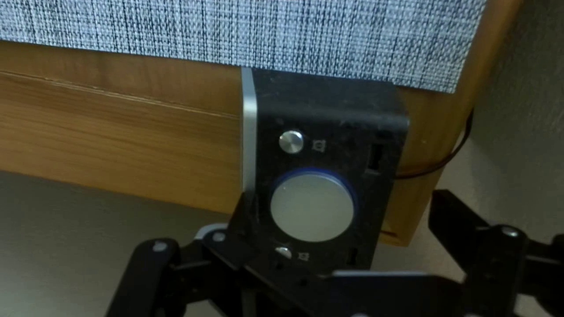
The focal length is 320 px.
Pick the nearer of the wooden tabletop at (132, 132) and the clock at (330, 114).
clock

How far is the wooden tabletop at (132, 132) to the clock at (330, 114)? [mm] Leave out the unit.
149

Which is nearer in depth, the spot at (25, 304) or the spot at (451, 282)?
spot at (451, 282)

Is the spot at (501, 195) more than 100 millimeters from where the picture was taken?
yep

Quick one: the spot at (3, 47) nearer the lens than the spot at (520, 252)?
nope

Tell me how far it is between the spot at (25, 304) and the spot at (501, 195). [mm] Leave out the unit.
558

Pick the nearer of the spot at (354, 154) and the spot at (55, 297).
spot at (354, 154)

